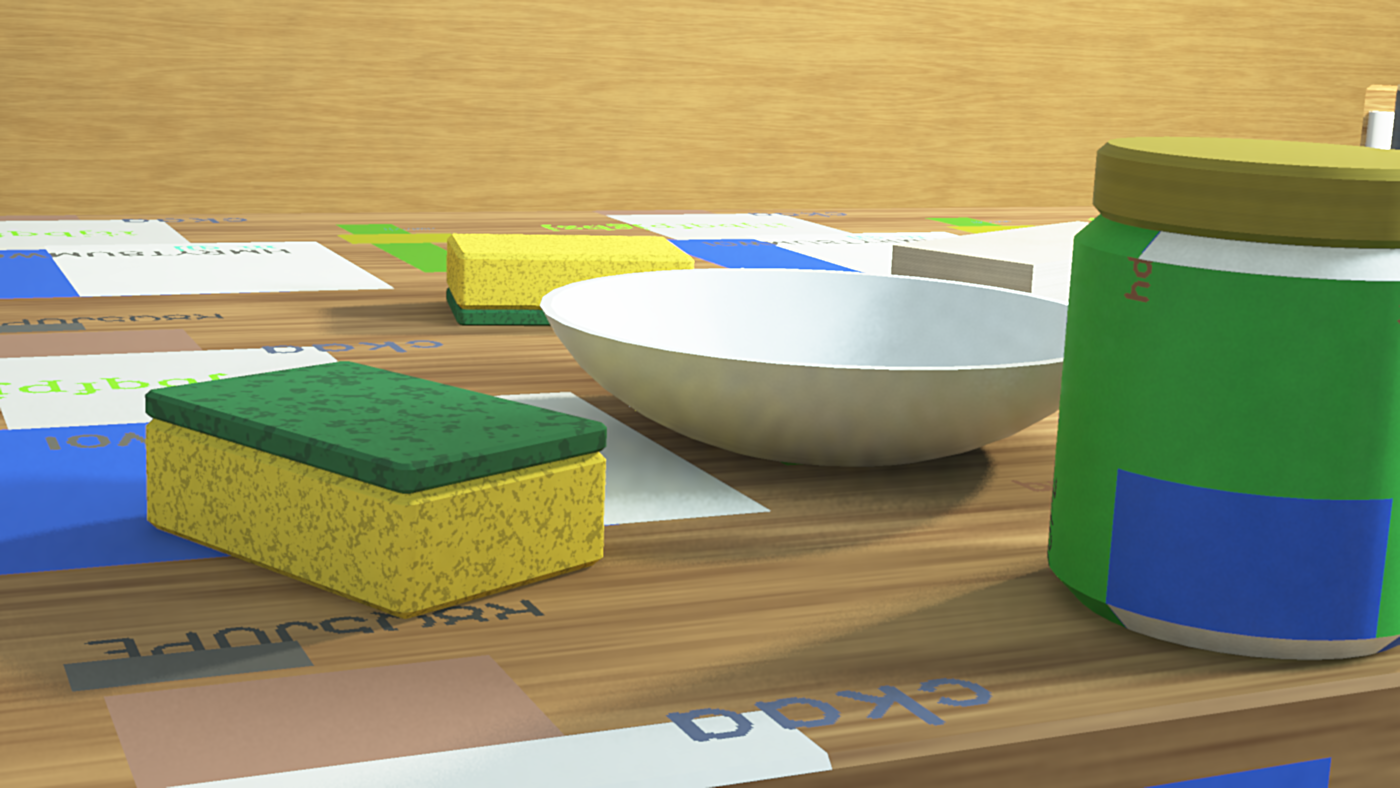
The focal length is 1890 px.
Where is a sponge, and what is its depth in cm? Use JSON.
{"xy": [377, 483], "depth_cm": 36.5}
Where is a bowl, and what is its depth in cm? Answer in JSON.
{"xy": [819, 332], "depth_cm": 60.1}
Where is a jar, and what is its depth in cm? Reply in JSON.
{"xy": [1235, 397], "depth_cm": 35.4}
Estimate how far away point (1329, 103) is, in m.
3.670
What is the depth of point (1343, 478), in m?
0.354
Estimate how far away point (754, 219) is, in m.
1.053
